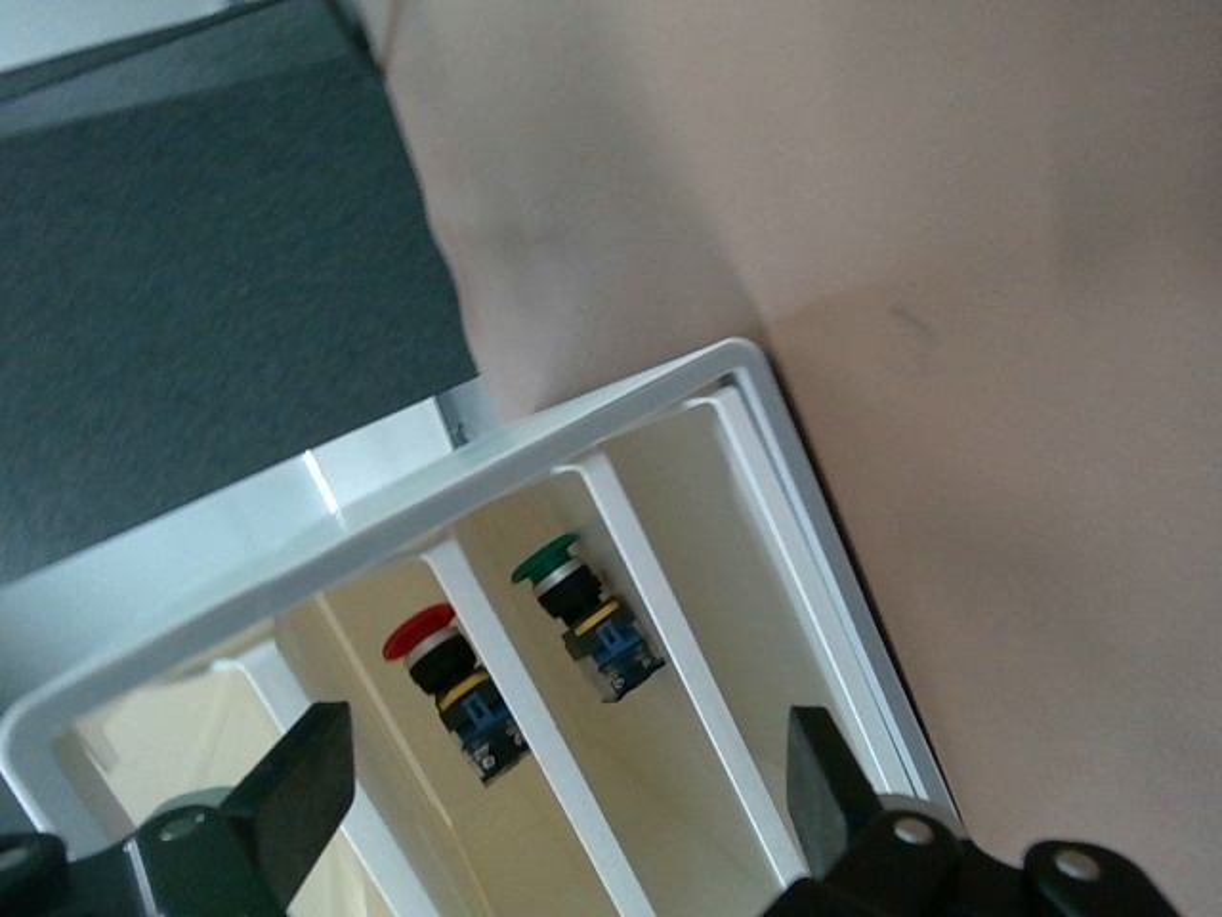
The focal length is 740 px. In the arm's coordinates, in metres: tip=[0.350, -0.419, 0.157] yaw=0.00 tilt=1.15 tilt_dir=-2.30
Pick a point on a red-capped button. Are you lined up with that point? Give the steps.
Red-capped button: pixel (426, 621)
Spot straight below the gripper: (1024, 439)
Gap right in the picture ≈ -0.123 m
Gap up in the picture ≈ -0.115 m
Picture right, in the arm's axes = (cos(yaw), sin(yaw)) = (cos(0.00), sin(0.00)) = (1.000, 0.000)
Picture up, in the arm's axes = (-sin(yaw), cos(yaw)) = (0.000, 1.000)
Move = gap right * picture right + gap up * picture up = -0.123 * (1.000, 0.000) + (-0.115) * (0.000, 1.000) = (-0.123, -0.115) m
Goal = tip + move = (0.350, -0.419) + (-0.123, -0.115) = (0.227, -0.534) m
Length of the move = sqrt((-0.123)^2 + (-0.115)^2) = 0.168 m
Lined up (within 0.02 m)? 0.168 >= 0.02, so no
